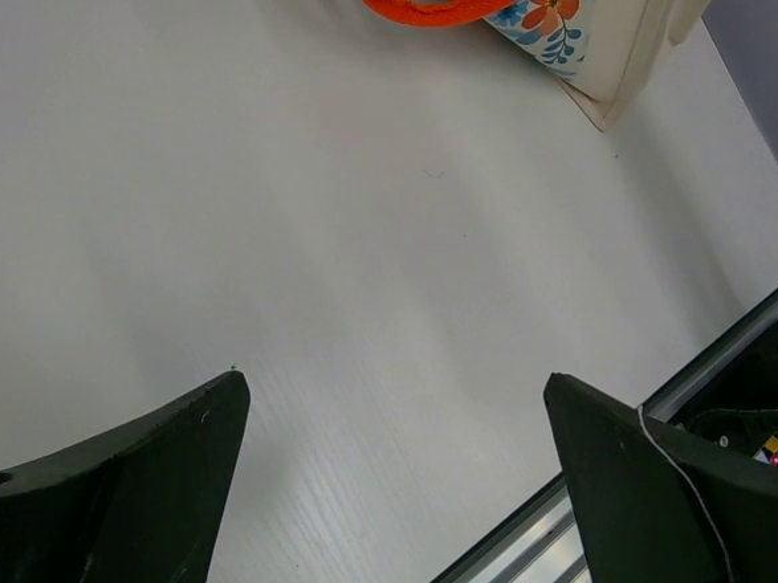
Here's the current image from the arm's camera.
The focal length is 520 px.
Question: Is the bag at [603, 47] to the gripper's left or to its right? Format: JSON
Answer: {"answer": "right"}

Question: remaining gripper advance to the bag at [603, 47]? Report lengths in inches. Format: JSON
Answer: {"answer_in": 13.4}

